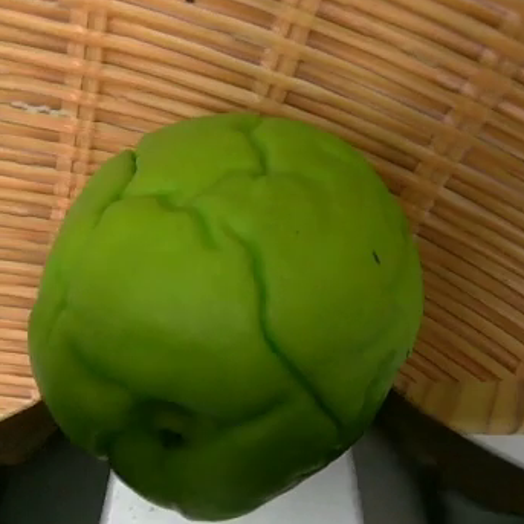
> For a robot that picked up the bright green apple, which way would it carry it to reach the woven wicker fruit bowl seen at <511, 121>, left or right in the frame?
(a) right
(b) left
a
> vertically in the picture, does the bright green apple go down or up to reach the woven wicker fruit bowl seen at <511, 121>?
(a) down
(b) up
b
> Is the bright green apple too wide to fit between gripper fingers that open to 90 mm?
(a) Yes
(b) No
b
